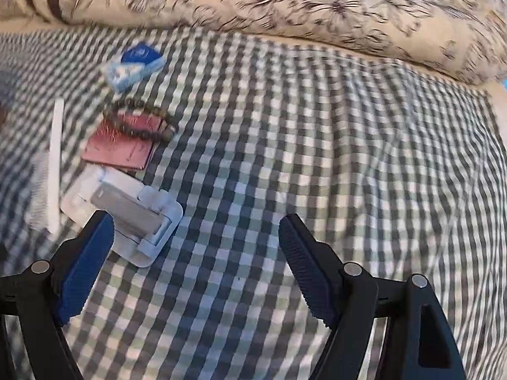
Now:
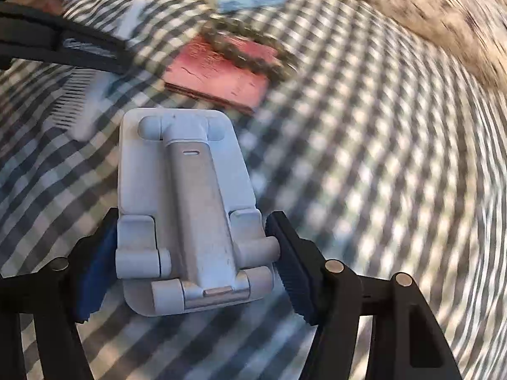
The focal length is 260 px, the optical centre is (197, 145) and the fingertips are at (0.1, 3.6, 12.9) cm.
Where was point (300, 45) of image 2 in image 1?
[179, 100]
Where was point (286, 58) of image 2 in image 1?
[167, 121]
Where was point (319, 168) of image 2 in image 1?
[203, 196]
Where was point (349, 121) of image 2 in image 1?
[223, 155]
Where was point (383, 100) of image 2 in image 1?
[251, 125]
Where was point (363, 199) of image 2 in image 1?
[242, 206]
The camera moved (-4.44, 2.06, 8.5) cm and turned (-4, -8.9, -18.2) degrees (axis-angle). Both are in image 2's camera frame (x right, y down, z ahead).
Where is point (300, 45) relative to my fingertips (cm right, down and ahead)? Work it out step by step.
In image 1: (179, 100)
Lens distortion: too large to triangulate
Estimated depth ≈ 20.0 cm
Right of the camera ≈ 8.9 cm
Down from the camera ≈ -8.6 cm
From the fingertips = (right, down, depth) - fingertips = (8.9, -8.6, 20.0) - (0.1, 3.6, 12.9) = (8.8, -12.2, 7.1) cm
Is that point where the fingertips would close? no
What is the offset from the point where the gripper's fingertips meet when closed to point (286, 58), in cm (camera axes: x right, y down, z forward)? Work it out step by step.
In image 1: (167, 121)
Lens distortion: too large to triangulate
Estimated depth ≈ 18.8 cm
Right of the camera ≈ 7.0 cm
Down from the camera ≈ -6.8 cm
From the fingertips = (right, down, depth) - fingertips = (7.0, -6.8, 18.8) - (0.1, 3.6, 12.9) = (6.9, -10.4, 5.9) cm
Is that point where the fingertips would close? no
